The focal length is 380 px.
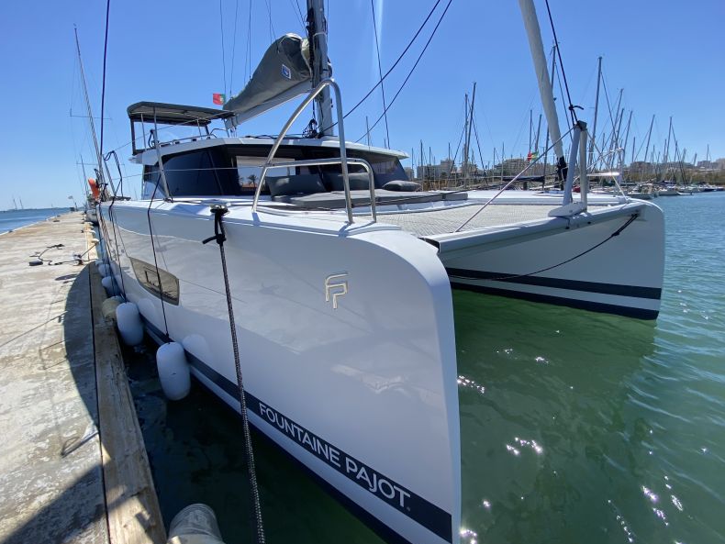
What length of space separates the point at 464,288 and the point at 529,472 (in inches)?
155

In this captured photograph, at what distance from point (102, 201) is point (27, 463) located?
5.24 metres

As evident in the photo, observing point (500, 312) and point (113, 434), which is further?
point (500, 312)

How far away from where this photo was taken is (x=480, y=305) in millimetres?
5432

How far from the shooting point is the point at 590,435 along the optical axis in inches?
105

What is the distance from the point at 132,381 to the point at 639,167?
6355 centimetres

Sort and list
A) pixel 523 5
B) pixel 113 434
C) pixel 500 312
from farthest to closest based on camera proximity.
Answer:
1. pixel 500 312
2. pixel 523 5
3. pixel 113 434

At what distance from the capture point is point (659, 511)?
2011 mm

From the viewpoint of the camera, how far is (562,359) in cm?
375

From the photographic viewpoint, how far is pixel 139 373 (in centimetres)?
389

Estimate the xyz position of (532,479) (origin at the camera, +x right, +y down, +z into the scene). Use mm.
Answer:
(1053, 1281, 2277)

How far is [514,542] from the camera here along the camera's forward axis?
6.17ft

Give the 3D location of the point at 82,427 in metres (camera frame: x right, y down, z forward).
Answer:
(-1.92, 1.07, 2.60)

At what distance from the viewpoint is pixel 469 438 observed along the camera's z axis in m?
2.67

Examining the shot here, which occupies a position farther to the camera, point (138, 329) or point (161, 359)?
point (138, 329)

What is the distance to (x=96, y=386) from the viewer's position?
3116mm

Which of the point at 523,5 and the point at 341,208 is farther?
the point at 523,5

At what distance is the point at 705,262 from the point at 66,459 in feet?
33.3

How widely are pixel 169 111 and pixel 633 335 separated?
6.15 meters

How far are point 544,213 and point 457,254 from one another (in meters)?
1.81

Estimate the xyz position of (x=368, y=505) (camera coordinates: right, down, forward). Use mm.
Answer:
(31, 1138, 1805)

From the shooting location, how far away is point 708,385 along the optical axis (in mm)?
3114

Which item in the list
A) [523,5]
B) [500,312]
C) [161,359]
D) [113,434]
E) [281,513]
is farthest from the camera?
[500,312]
